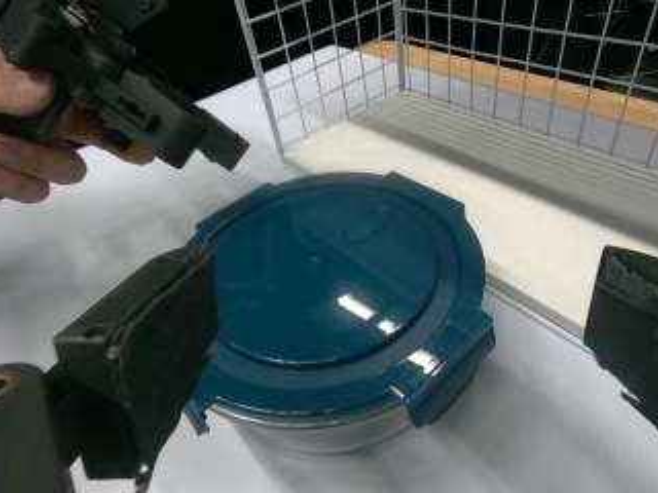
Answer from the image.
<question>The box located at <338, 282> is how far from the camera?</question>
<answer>approx. 19.1 centimeters</answer>
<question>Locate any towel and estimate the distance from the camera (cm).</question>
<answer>I can't spot any towel.</answer>
